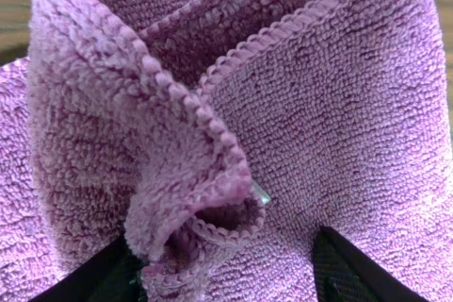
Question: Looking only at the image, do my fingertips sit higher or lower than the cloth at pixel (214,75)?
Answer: Lower

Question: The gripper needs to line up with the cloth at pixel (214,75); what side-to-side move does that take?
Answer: Left by 0.1 inches

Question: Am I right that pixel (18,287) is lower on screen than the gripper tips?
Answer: Yes

